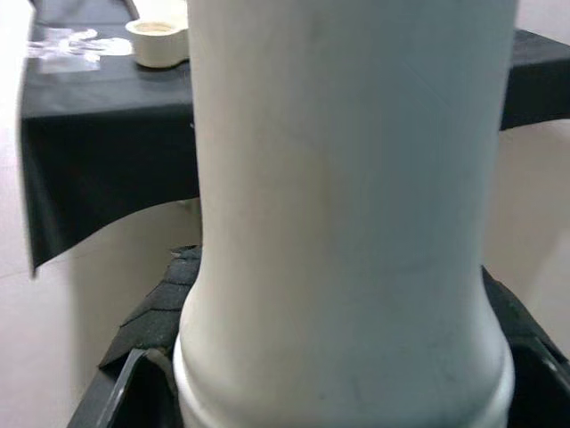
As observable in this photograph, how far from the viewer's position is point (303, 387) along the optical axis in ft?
0.202

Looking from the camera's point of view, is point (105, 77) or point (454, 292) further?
point (105, 77)

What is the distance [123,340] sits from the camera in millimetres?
64

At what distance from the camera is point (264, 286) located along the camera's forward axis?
0.204ft

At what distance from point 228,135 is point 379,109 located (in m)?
0.025

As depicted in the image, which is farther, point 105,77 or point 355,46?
point 105,77

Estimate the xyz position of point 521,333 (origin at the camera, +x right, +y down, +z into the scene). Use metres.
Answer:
(0.043, 0.022, 0.066)

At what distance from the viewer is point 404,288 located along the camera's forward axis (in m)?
0.060

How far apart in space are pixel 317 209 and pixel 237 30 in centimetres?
3.0

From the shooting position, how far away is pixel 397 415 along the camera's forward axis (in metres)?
0.060

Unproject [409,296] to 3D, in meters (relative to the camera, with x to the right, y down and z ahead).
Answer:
(0.021, 0.014, 0.061)

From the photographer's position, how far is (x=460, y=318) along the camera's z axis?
0.064m

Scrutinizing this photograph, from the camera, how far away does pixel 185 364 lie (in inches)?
2.55

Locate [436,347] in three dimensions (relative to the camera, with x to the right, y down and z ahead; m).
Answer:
(0.026, 0.023, 0.062)

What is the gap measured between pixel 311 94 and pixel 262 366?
0.046 meters

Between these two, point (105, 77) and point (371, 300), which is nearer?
point (371, 300)

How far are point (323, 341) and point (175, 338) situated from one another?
2.7 cm

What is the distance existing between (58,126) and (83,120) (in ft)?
0.086

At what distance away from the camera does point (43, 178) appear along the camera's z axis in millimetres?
399

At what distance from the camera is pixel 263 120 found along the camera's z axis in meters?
0.056

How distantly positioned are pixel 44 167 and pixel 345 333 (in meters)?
0.441
